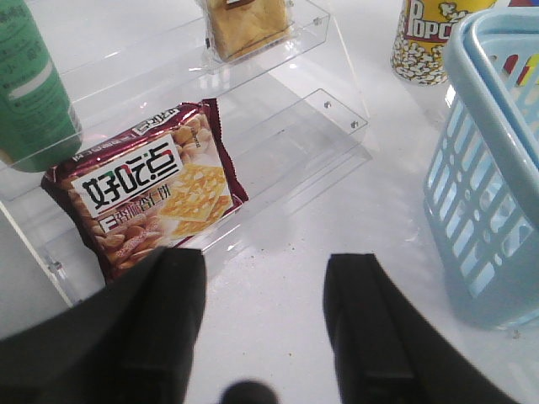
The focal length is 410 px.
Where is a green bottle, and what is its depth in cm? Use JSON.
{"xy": [38, 118], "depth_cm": 29.2}
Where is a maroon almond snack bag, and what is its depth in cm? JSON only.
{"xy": [150, 187], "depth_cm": 33.0}
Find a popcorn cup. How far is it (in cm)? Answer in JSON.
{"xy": [427, 20], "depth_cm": 49.2}
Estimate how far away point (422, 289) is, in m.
0.383
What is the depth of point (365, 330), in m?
0.083
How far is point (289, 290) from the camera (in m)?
0.378
